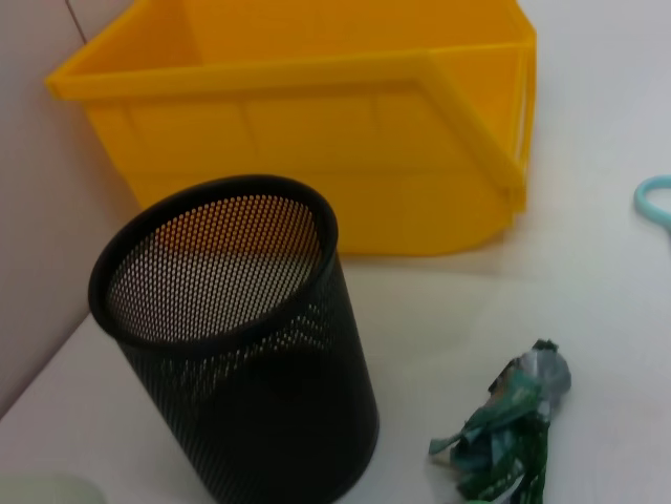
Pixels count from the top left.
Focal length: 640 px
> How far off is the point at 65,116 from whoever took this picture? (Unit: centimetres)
33.8
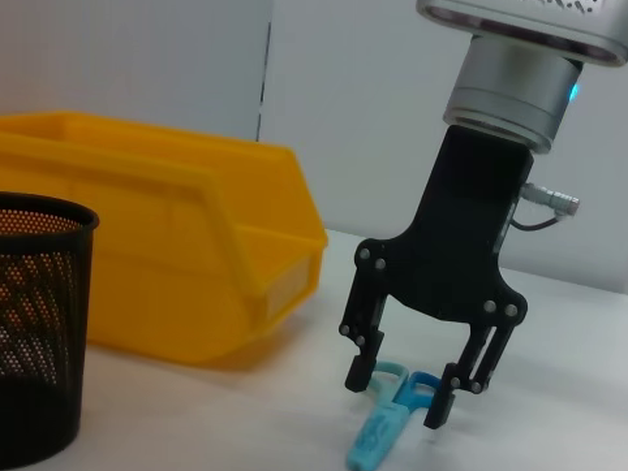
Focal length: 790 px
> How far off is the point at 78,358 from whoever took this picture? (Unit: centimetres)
36.4
